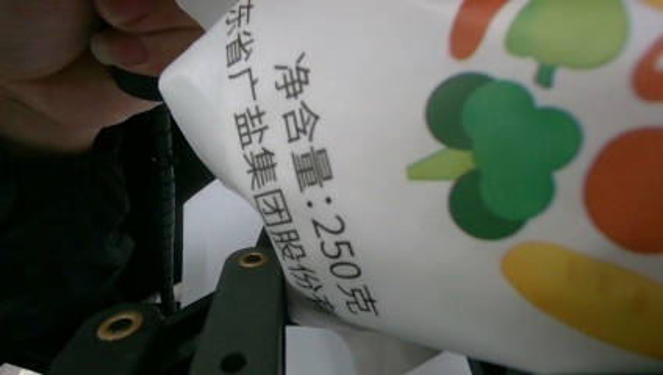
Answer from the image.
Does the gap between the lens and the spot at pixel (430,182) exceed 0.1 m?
No.
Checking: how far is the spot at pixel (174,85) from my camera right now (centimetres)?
Roughly 8 cm.
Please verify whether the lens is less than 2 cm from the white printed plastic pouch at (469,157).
No.
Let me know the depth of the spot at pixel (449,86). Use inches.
About 2 in from the camera.
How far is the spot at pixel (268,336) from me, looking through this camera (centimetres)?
It's about 6 cm away.
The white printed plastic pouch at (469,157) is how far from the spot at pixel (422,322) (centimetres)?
3 cm or so.
